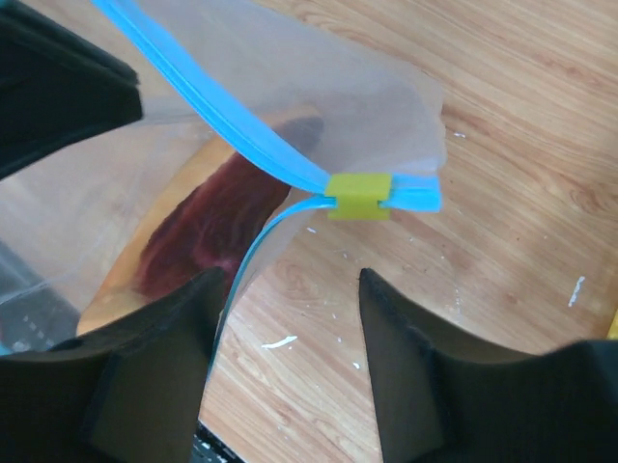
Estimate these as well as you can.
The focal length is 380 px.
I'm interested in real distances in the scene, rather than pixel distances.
The distance of the point at (483, 227) from the point at (457, 366) is about 286 millimeters.
A string stretched from the point at (481, 77) to the point at (99, 189) would measure 382 millimeters.
The Euclidean distance from the point at (462, 211) to the point at (412, 375) measures 269 millimeters.
From the lens, the point at (410, 293) is about 321 millimeters away.
The camera depth at the point at (483, 227) is 312 millimeters.
The distance between the camera and the point at (462, 211) comes out to 316 millimeters.
Measured from the camera, the point at (481, 77) is 317 millimeters away.
